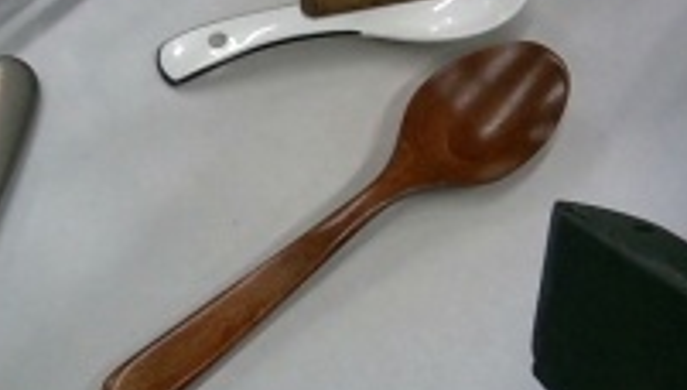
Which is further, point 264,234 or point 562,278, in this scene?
point 264,234

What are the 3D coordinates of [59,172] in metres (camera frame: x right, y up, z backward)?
(-0.086, 0.007, -0.215)

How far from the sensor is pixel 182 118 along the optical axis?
0.774ft

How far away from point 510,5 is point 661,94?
6.9 centimetres

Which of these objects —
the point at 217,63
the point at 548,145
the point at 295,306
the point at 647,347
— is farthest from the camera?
the point at 548,145

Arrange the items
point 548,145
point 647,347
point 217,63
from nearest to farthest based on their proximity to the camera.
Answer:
point 647,347, point 217,63, point 548,145

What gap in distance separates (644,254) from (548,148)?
18.7 centimetres

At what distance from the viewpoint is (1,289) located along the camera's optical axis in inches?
7.65

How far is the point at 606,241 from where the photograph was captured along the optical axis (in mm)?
92

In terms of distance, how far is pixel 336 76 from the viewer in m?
0.261

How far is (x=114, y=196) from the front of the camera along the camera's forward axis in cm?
21.7

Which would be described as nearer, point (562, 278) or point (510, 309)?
point (562, 278)

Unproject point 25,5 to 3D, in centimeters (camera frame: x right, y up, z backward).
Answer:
(-10.8, 6.5, -23.9)

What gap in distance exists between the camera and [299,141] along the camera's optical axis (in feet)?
0.800

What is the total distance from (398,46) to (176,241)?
112 mm

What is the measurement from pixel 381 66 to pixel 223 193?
0.078 m

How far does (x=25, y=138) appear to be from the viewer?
0.709ft

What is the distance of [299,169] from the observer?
0.785 ft

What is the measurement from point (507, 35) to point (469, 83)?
0.051 meters

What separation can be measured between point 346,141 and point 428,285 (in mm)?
53

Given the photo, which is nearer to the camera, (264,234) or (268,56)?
(264,234)

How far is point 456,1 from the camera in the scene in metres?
0.271

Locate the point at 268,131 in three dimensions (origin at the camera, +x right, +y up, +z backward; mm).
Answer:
(-25, 21, -243)
